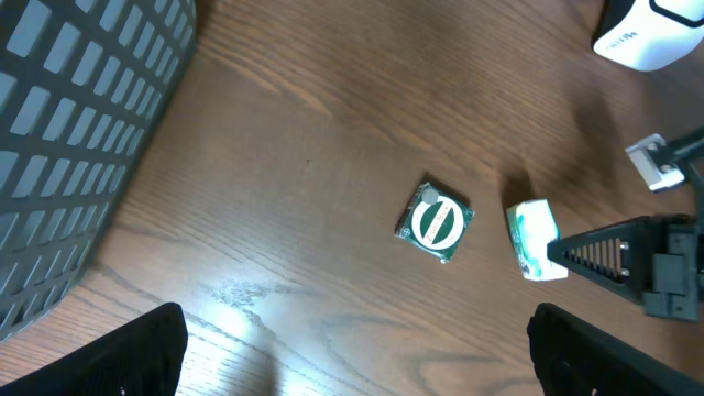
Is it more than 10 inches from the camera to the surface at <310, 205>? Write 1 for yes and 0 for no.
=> 1
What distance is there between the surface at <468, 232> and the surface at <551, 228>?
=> Roughly 3.3 inches in a straight line.
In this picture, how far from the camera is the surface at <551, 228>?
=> 14.3 inches.
